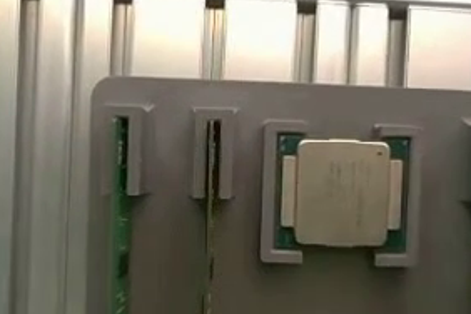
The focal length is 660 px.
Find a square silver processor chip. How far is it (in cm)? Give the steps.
Pixel: (343, 174)
Edge pixels: (342, 141), (342, 246)
Apparent span = 246 − 141 = 105 px
True span ≈ 4.3 cm
Depth = focal length × true span / apparent span = 660 × 4.3 / 105 = 27.0 cm
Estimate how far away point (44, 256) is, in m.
0.287
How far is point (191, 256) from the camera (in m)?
0.280
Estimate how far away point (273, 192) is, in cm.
26.9
